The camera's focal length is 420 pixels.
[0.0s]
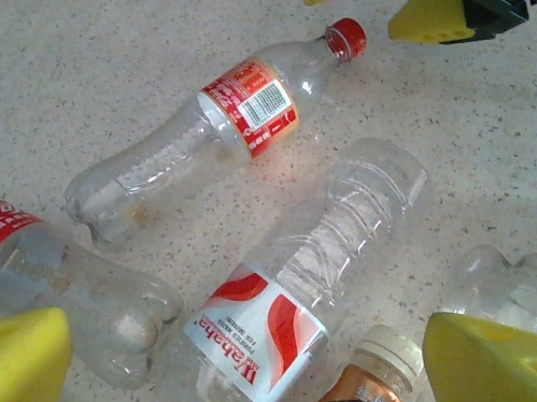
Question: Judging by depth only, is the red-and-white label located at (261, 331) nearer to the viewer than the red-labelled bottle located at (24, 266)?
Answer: Yes

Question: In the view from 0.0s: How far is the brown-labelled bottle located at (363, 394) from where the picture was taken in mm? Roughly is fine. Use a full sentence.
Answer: The brown-labelled bottle located at (363, 394) is at a depth of 208 mm.

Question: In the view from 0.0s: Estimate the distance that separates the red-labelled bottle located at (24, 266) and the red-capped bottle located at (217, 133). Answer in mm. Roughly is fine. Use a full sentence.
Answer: distance from the red-labelled bottle located at (24, 266) to the red-capped bottle located at (217, 133) is roughly 145 mm

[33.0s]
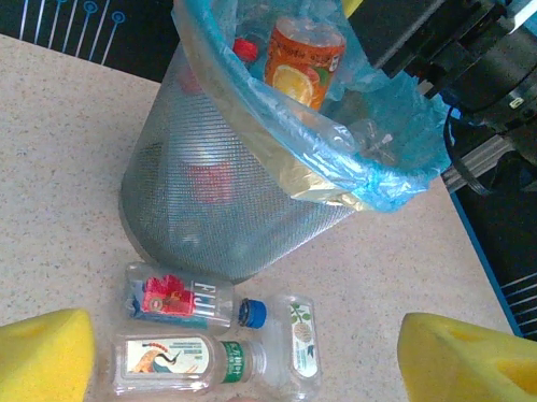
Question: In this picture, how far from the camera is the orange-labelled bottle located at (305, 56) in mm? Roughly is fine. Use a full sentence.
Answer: The orange-labelled bottle located at (305, 56) lies at roughly 343 mm from the camera.

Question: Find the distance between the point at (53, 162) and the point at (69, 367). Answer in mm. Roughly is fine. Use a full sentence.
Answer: The direct distance between the point at (53, 162) and the point at (69, 367) works out to 448 mm.

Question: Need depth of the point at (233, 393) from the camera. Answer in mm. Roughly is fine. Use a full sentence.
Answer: Looking through the camera, the point at (233, 393) is about 450 mm away.

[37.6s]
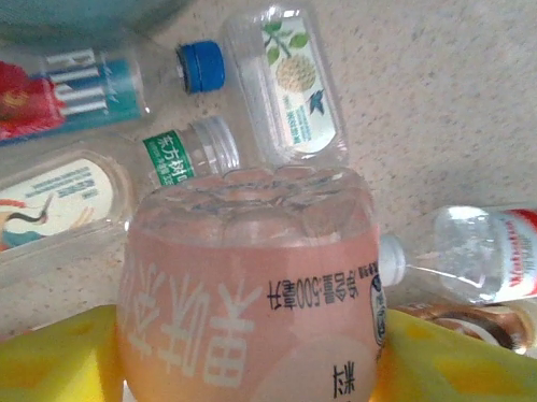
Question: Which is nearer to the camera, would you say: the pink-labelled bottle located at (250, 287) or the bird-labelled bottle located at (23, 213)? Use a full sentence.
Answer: Of the bird-labelled bottle located at (23, 213) and the pink-labelled bottle located at (250, 287), the one nearer the lens is the pink-labelled bottle.

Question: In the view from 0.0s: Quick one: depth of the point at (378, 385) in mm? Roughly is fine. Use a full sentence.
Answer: The point at (378, 385) has a depth from the camera of 211 mm.

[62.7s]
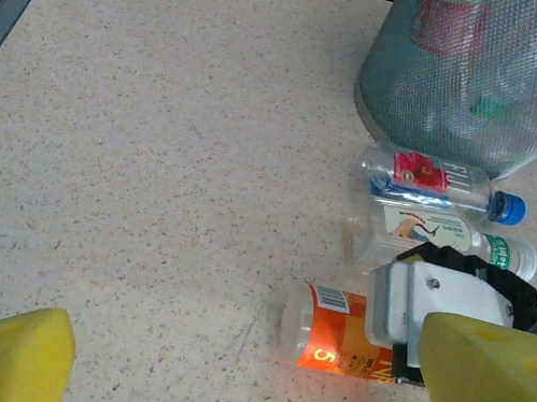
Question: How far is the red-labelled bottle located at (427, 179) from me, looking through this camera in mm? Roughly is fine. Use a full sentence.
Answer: The depth of the red-labelled bottle located at (427, 179) is 387 mm.

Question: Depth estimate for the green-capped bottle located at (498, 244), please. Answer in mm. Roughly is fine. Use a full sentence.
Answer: The green-capped bottle located at (498, 244) sits 377 mm from the camera.

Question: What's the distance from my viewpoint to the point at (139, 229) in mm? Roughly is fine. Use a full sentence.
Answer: From the lens, the point at (139, 229) is about 352 mm away.

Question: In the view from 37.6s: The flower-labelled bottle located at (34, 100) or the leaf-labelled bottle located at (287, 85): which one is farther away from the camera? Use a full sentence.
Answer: In terms of distance to the camera, between the flower-labelled bottle located at (34, 100) and the leaf-labelled bottle located at (287, 85) the larger belongs to the leaf-labelled bottle.

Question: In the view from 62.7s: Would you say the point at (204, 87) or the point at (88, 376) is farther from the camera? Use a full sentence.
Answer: Out of the point at (204, 87) and the point at (88, 376), the one further from the camera is the point at (204, 87).

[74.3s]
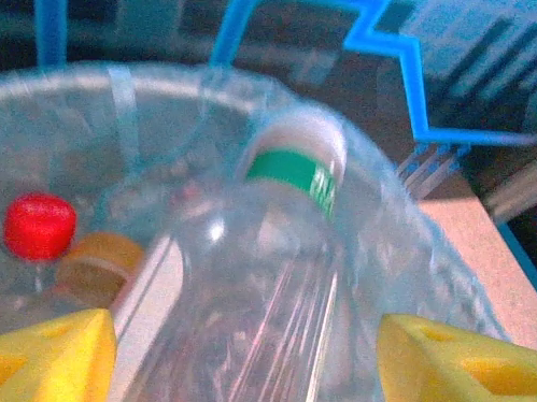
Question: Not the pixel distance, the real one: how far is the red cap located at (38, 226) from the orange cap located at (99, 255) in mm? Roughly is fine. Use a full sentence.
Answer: The red cap located at (38, 226) and the orange cap located at (99, 255) sit about 30 mm from each other.

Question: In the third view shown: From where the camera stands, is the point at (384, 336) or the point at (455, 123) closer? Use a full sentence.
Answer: Of the point at (384, 336) and the point at (455, 123), the one in front from the camera's view is the point at (384, 336).

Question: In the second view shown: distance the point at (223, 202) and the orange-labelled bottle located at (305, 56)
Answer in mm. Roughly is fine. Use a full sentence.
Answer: Taking depth into account, the point at (223, 202) and the orange-labelled bottle located at (305, 56) are 141 mm apart.

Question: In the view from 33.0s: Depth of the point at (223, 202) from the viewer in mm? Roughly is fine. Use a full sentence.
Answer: The z-distance from the camera to the point at (223, 202) is 364 mm.

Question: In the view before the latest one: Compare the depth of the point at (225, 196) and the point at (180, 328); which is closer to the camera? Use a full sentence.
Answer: Of the point at (225, 196) and the point at (180, 328), the one in front from the camera's view is the point at (180, 328).

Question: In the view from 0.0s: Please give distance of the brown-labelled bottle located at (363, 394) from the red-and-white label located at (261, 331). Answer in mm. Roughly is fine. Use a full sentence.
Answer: Taking depth into account, the brown-labelled bottle located at (363, 394) and the red-and-white label located at (261, 331) are 58 mm apart.

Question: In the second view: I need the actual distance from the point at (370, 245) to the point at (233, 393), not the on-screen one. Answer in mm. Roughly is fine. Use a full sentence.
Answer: A straight line from the point at (370, 245) to the point at (233, 393) would be 353 mm long.

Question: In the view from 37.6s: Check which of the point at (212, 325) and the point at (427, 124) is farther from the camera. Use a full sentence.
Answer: Of the point at (212, 325) and the point at (427, 124), the one farther from the camera is the point at (427, 124).

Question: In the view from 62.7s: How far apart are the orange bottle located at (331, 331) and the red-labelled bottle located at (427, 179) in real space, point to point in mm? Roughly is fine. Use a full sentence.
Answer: Going straight from the orange bottle located at (331, 331) to the red-labelled bottle located at (427, 179) covers 178 mm.

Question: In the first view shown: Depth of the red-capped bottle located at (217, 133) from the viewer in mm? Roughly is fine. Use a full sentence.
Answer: The depth of the red-capped bottle located at (217, 133) is 275 mm.

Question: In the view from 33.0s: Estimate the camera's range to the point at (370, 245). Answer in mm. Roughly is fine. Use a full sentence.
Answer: The point at (370, 245) appears at a camera distance of 707 mm.

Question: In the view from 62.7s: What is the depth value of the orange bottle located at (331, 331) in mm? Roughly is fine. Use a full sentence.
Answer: The orange bottle located at (331, 331) has a depth from the camera of 287 mm.

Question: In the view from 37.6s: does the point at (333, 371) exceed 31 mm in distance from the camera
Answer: Yes

